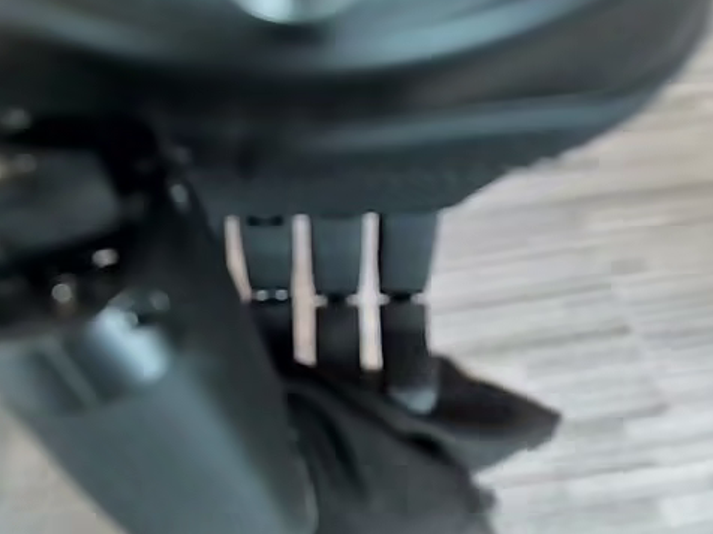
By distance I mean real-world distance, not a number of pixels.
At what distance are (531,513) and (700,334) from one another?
1.208 ft

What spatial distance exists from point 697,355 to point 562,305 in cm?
19.4

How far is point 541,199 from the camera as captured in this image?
0.78m

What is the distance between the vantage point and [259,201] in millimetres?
78

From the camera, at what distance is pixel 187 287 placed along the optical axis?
0.06 meters

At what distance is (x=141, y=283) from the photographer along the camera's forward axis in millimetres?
59

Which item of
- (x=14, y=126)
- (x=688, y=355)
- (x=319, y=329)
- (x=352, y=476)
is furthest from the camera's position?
(x=688, y=355)

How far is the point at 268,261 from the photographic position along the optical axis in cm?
12.6

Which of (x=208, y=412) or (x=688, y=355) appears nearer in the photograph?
(x=208, y=412)

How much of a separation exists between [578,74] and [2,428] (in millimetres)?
787

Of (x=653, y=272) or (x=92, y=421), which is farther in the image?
(x=653, y=272)

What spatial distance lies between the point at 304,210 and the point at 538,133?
0.04 meters

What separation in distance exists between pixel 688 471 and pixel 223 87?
75.3cm

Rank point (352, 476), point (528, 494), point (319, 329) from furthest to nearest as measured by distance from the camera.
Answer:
point (528, 494)
point (319, 329)
point (352, 476)

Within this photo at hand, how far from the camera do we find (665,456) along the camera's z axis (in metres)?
0.59

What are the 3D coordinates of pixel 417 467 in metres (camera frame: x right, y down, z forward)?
(0.015, 0.048, 0.104)

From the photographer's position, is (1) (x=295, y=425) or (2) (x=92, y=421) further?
(1) (x=295, y=425)

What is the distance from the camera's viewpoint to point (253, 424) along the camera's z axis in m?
0.07

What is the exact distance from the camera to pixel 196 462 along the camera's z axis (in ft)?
0.22

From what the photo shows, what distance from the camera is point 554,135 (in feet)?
0.21

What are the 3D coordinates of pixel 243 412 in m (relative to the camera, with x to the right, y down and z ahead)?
(-0.019, 0.024, 0.071)

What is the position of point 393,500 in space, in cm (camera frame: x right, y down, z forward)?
(0.8, 5.4, 10.0)
